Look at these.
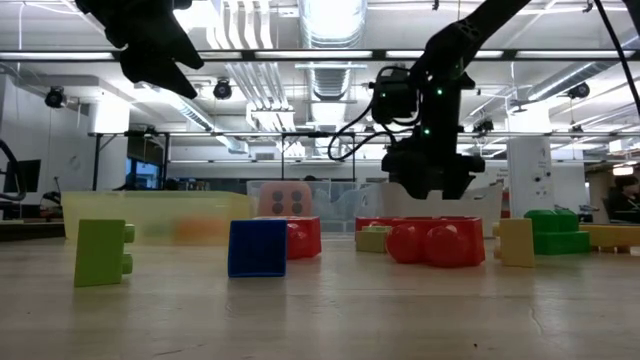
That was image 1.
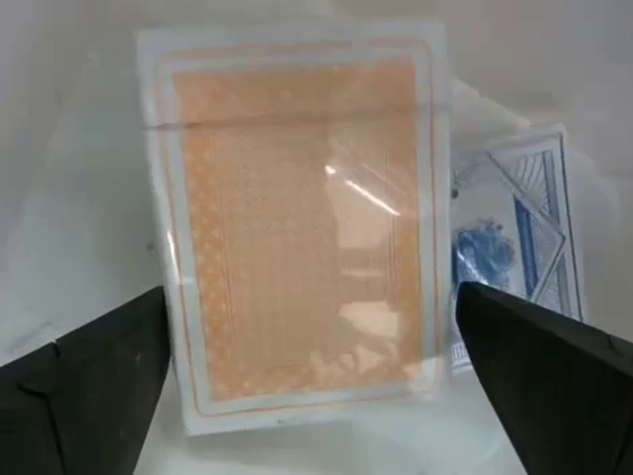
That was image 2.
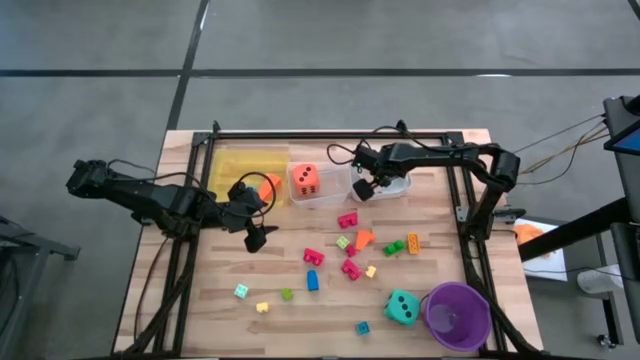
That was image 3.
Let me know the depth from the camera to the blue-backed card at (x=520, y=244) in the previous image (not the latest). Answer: I'd say 5.2in.
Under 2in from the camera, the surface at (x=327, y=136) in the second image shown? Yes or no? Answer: no
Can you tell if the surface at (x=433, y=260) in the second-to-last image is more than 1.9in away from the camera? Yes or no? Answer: yes
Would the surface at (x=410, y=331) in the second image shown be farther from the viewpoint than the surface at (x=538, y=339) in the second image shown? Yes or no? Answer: yes
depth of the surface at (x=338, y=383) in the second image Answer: About 3.9in from the camera.
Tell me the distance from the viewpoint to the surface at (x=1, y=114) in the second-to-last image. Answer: Its depth is about 4.6in.
